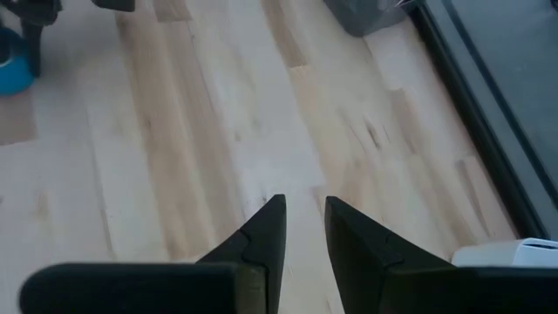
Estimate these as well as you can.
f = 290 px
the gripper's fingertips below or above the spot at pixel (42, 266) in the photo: Above
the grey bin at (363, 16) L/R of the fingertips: Right
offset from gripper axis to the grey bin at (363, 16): Right: 94 millimeters, then up: 97 millimeters
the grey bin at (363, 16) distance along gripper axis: 299 millimeters
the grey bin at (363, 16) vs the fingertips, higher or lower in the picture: Higher
